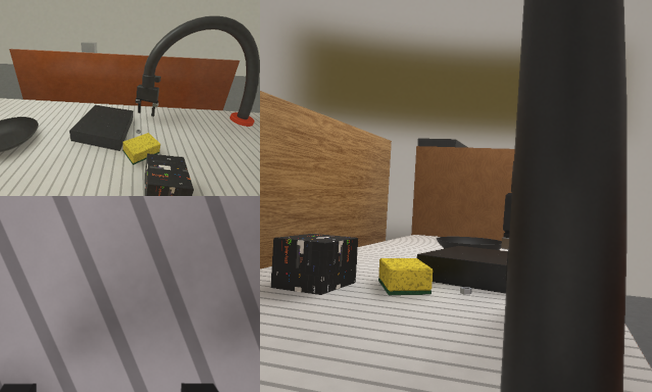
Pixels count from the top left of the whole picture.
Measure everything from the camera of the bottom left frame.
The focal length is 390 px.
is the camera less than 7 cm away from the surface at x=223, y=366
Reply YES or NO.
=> NO
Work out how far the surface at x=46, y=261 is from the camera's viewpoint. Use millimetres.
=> around 158 mm
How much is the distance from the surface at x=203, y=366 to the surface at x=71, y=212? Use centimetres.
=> around 8.7 cm
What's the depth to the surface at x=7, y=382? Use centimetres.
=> around 16.7 cm
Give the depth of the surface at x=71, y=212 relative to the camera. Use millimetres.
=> around 155 mm
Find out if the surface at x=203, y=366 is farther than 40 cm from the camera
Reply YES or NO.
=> NO
